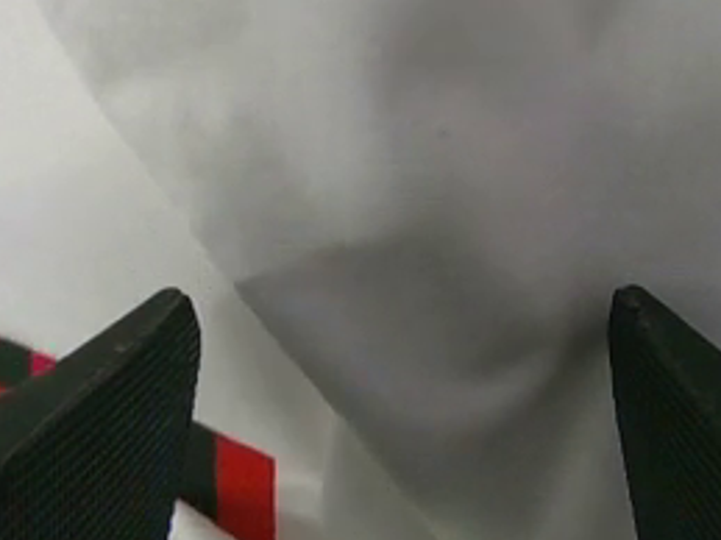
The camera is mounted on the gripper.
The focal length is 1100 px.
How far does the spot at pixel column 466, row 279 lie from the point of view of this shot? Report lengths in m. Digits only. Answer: 0.144
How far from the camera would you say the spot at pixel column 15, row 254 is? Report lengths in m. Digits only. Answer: 0.179
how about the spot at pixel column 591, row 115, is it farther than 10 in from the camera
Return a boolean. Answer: false
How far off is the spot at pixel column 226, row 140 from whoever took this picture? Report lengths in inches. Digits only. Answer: 5.8
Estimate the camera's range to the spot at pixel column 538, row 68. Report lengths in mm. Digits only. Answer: 137
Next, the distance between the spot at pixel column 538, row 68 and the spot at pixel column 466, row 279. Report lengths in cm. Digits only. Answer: 2.9
